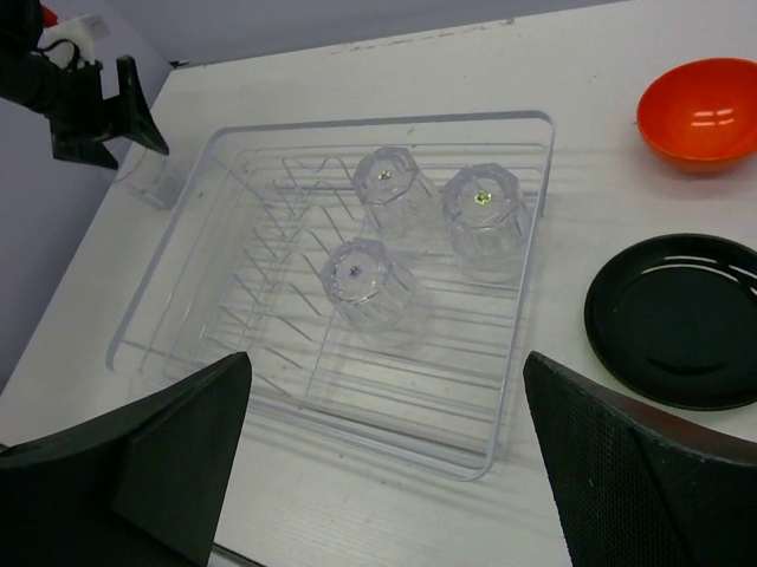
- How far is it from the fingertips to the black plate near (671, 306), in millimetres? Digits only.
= 341
